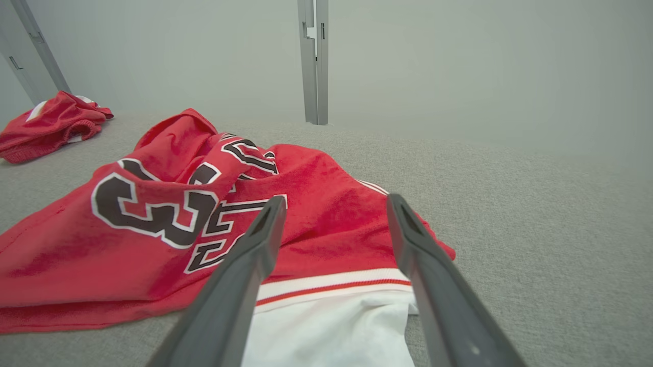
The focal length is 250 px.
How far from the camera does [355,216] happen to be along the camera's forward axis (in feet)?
0.655

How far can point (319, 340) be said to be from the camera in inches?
5.95

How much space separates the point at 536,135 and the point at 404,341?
714 millimetres

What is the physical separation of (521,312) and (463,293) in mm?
164

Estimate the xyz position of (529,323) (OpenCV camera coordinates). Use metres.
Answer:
(0.140, 0.097, 0.169)

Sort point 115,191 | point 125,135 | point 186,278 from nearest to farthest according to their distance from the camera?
point 115,191 < point 186,278 < point 125,135

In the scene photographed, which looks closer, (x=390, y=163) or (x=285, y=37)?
(x=390, y=163)

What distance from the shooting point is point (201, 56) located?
74.5cm

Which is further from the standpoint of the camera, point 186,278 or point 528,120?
point 528,120

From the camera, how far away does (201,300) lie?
62mm

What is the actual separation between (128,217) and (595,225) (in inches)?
16.21

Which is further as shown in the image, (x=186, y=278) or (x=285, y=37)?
(x=285, y=37)

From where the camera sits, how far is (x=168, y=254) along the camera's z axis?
0.550ft

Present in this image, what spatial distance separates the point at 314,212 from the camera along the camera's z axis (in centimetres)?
19.7

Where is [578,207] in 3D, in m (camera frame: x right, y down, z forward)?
(0.276, 0.026, 0.265)

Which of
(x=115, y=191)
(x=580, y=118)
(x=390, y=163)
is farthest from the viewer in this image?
(x=580, y=118)

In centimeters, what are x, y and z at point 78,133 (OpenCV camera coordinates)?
(-40.3, -8.3, 39.3)

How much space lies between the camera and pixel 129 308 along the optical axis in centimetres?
16.8

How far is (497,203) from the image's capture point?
265mm

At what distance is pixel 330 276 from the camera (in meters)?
0.184

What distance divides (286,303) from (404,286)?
83 mm

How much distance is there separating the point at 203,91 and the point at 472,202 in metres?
0.845

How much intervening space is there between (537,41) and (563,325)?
2.022ft
